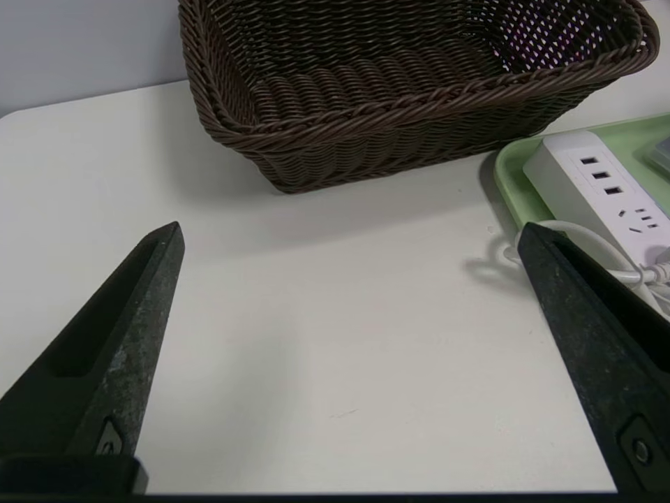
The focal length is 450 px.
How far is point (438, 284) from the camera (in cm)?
30.9
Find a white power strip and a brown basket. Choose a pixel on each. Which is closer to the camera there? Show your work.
White power strip: at (590, 191), depth ≈ 29.4 cm
Brown basket: at (354, 89), depth ≈ 40.1 cm
Comparison: 29.4 < 40.1
Answer: white power strip
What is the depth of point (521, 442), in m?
0.255
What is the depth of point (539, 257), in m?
0.110
